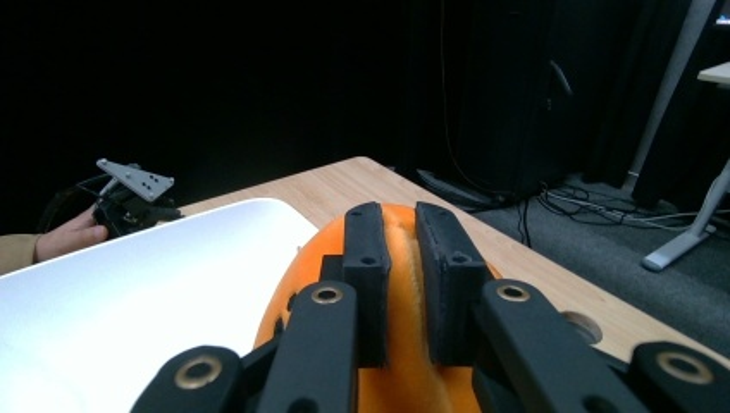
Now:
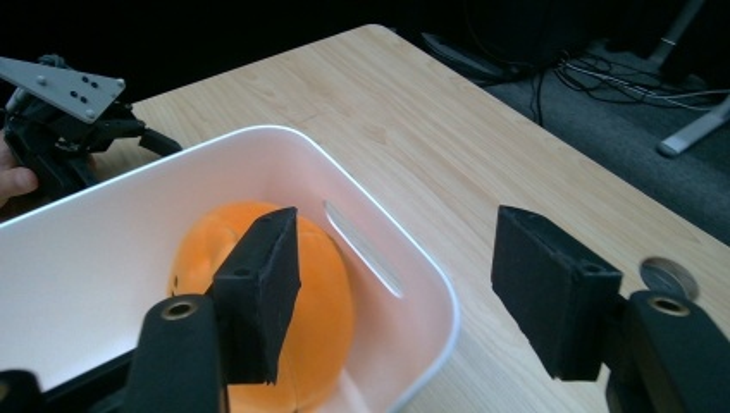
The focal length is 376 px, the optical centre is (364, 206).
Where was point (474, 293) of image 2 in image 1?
hidden
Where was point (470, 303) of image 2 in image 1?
hidden
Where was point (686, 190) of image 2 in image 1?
[677, 302]
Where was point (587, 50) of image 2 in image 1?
[565, 182]
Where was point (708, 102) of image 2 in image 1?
[682, 223]
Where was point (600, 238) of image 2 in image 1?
hidden
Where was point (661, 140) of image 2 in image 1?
[645, 256]
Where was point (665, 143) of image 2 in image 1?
[648, 259]
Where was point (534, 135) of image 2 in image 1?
[477, 228]
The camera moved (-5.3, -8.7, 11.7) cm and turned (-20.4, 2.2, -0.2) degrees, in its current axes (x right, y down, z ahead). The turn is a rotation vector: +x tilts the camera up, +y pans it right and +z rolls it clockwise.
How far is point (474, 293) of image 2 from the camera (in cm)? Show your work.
Same point in image 1: hidden, so can't triangulate
Estimated depth: about 33.0 cm
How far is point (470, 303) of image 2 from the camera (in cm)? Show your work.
Same point in image 1: hidden, so can't triangulate
Estimated depth: about 32.3 cm
